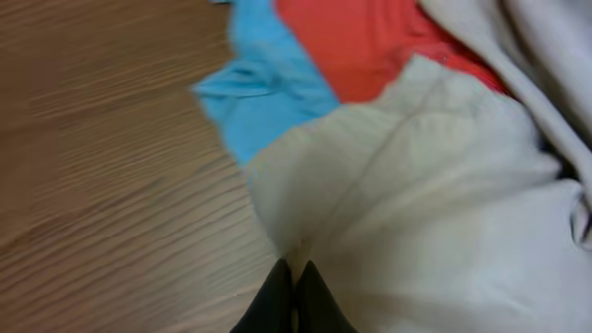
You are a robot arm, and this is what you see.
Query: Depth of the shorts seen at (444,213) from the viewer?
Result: 25.8cm
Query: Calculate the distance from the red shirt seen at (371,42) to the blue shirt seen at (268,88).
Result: 11.3cm
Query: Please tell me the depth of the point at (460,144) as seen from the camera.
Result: 27.1cm
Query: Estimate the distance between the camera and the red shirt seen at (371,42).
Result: 29.7cm
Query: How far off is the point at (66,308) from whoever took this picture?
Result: 25.0cm
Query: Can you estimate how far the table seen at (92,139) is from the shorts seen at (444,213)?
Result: 32.8cm
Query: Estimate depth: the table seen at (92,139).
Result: 28.1cm
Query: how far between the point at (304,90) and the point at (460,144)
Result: 15.0cm
